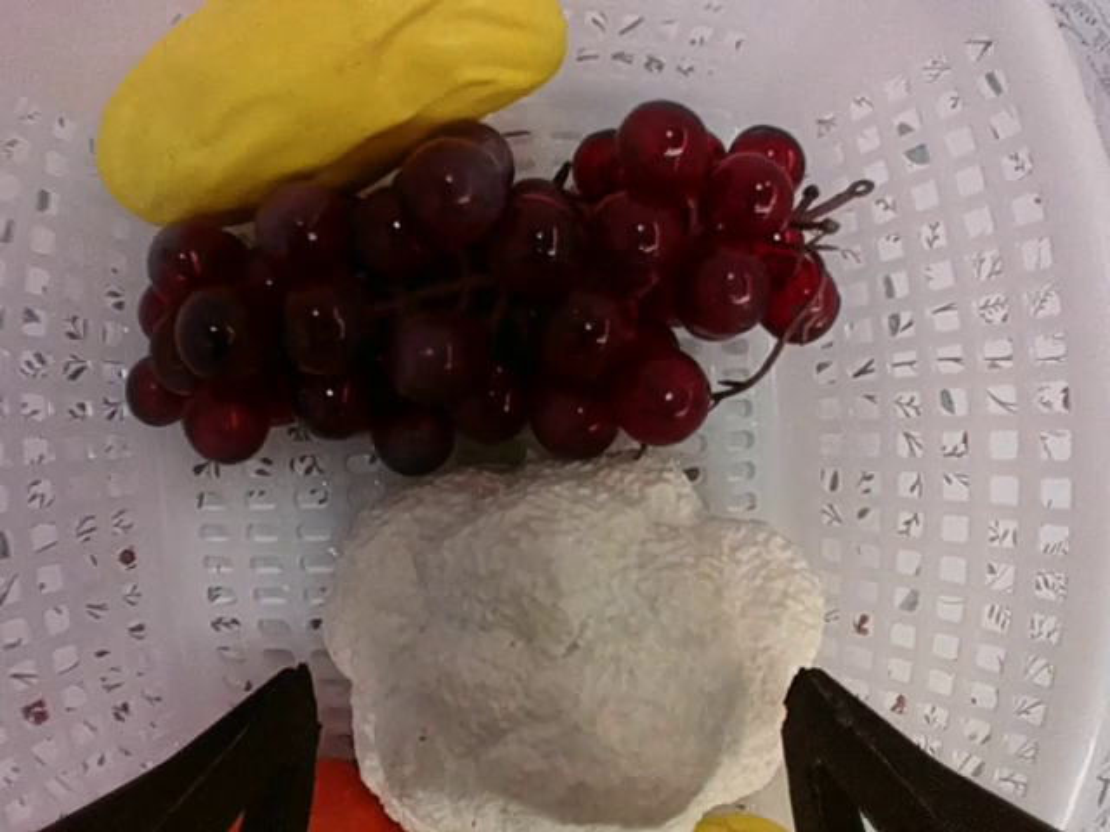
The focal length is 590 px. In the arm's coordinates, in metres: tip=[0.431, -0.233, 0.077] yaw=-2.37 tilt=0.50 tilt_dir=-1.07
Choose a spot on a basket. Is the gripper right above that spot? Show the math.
Basket: at (195, 581)
Going straight down, the gripper lands at: (551, 707)
Gap right in the picture ≈ -0.100 m
Gap up in the picture ≈ 0.000 m
Picture right, in the arm's axes = (cos(yaw), sin(yaw)) = (cos(-2.37), sin(-2.37)) = (-0.717, -0.697)
Picture up, in the arm's axes = (-sin(yaw), cos(yaw)) = (0.697, -0.717)
Move = gap right × picture right + gap up × picture up = -0.100 × (-0.717, -0.697) + 0.000 × (0.697, -0.717) = (0.072, 0.070) m
New position = tip + move = (0.431, -0.233) + (0.072, 0.070) = (0.503, -0.163) m
Distance to move = √(0.072² + 0.070²) = 0.100 m
Lined up (within 0.02 m)? 0.100 ≥ 0.02, so no
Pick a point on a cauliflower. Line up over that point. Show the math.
Cauliflower: at (573, 649)
Going straight down, the gripper lands at: (551, 707)
Gap right in the picture ≈ 0.004 m
Gap up in the picture ≈ 0.010 m
Picture right, in the arm's axes = (cos(yaw), sin(yaw)) = (cos(-2.37), sin(-2.37)) = (-0.717, -0.697)
Picture up, in the arm's axes = (-sin(yaw), cos(yaw)) = (0.697, -0.717)
Move = gap right × picture right + gap up × picture up = 0.004 × (-0.717, -0.697) + 0.010 × (0.697, -0.717) = (0.004, -0.010) m
New position = tip + move = (0.431, -0.233) + (0.004, -0.010) = (0.435, -0.243) m
Distance to move = √(0.004² + (-0.010)²) = 0.011 m
Lined up before moving (within 0.02 m)? 0.011 < 0.02, so yes
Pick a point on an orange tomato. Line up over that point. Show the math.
Orange tomato: at (344, 806)
Going straight down, the gripper lands at: (551, 707)
Gap right in the picture ≈ -0.047 m
Gap up in the picture ≈ -0.047 m
Picture right, in the arm's axes = (cos(yaw), sin(yaw)) = (cos(-2.37), sin(-2.37)) = (-0.717, -0.697)
Picture up, in the arm's axes = (-sin(yaw), cos(yaw)) = (0.697, -0.717)
Move = gap right × picture right + gap up × picture up = -0.047 × (-0.717, -0.697) + (-0.047) × (0.697, -0.717) = (0.001, 0.066) m
New position = tip + move = (0.431, -0.233) + (0.001, 0.066) = (0.432, -0.167) m
Distance to move = √(0.001² + 0.066²) = 0.066 m
Lined up before moving (within 0.02 m)? 0.066 ≥ 0.02, so no
